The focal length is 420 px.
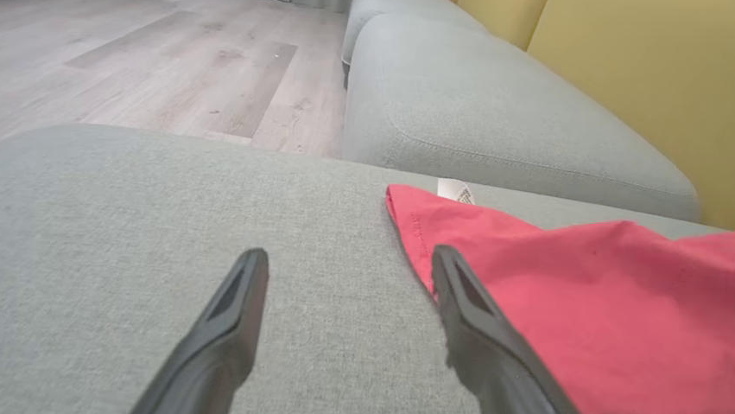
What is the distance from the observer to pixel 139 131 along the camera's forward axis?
0.41 metres

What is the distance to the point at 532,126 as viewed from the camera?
701 mm

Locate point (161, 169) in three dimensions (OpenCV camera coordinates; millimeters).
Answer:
(-170, -31, 340)

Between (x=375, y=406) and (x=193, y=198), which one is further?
(x=193, y=198)

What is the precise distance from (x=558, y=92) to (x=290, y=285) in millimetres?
880

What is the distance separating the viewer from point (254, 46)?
212.0 cm

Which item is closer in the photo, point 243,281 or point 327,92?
point 243,281

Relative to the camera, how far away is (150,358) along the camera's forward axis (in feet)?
0.63

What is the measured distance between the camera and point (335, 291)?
0.827 ft

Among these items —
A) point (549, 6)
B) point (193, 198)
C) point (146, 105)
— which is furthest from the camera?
point (549, 6)

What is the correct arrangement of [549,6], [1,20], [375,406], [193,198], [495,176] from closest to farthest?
[375,406] < [193,198] < [495,176] < [549,6] < [1,20]

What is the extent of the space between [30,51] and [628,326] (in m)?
1.94

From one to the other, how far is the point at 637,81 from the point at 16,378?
45.89 inches

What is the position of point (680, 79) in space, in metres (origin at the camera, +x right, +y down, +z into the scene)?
(0.624, -0.254, 0.861)

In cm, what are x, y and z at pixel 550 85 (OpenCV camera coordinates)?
(40.9, -27.1, 96.9)

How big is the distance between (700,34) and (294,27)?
7.605 ft

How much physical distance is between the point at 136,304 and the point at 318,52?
7.313 ft

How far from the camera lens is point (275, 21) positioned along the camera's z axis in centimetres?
271.5

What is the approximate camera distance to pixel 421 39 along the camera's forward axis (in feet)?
3.74

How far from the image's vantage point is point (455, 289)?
8.8cm

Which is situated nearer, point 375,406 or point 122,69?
point 375,406

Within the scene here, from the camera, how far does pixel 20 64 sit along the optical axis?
1.35m

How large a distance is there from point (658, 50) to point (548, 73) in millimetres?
253
